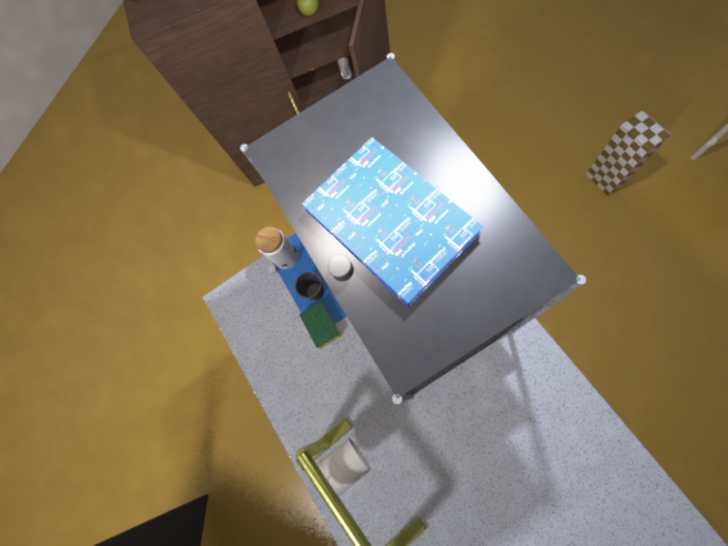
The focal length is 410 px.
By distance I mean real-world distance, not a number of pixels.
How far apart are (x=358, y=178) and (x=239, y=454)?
1.774 m

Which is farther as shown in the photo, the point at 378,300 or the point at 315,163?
the point at 315,163

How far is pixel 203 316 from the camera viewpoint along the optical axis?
2187 mm

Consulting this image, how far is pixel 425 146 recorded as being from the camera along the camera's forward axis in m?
0.649

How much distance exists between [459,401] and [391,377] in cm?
52.6

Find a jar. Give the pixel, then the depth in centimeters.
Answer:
(277,247), 103.9 centimeters

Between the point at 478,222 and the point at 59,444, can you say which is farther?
the point at 59,444

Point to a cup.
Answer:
[309, 286]

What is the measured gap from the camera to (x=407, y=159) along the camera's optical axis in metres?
0.647

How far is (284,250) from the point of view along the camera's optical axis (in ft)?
3.515

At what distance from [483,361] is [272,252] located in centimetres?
59.9

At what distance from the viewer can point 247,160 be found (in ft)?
6.989

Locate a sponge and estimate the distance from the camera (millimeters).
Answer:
(319, 325), 1083 millimeters

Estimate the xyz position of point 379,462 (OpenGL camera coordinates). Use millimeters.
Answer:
(39, -461, -1001)

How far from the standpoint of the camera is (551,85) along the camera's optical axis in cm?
226.6

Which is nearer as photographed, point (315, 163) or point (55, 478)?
point (315, 163)

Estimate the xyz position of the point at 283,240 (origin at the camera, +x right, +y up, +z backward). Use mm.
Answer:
(-206, 83, -1055)

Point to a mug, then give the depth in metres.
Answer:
[344,466], 0.859 metres

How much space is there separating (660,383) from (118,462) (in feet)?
8.370

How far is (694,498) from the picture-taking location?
165.5cm

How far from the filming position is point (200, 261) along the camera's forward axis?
2281mm
